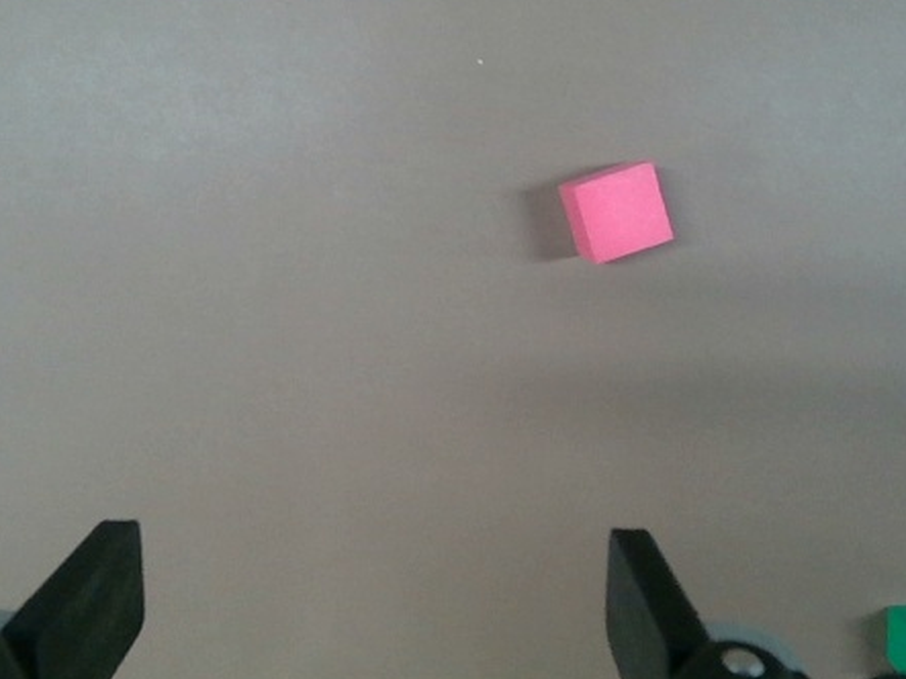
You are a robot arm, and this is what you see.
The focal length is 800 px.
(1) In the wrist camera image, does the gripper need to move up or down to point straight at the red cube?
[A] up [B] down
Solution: [A]
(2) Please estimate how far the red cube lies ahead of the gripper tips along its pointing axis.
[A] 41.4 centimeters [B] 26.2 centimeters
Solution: [A]
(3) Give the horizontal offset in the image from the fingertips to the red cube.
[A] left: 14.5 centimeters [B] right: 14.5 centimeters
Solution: [B]
